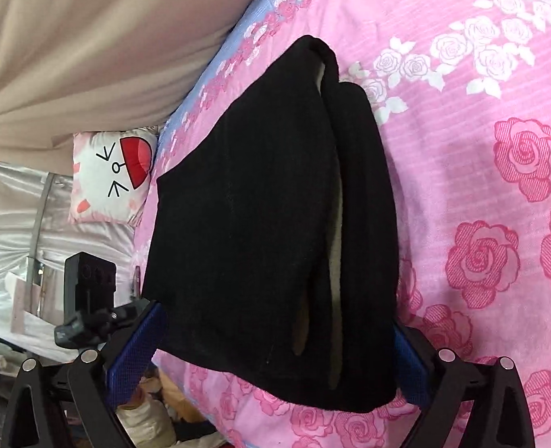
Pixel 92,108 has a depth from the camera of 52.0 centimeters.
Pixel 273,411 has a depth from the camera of 13.9 centimeters.
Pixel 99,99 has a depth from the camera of 49.6 centimeters.
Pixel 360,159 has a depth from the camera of 12.0 centimeters.
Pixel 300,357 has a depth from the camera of 11.4 centimeters.
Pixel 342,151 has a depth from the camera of 12.8 centimeters.
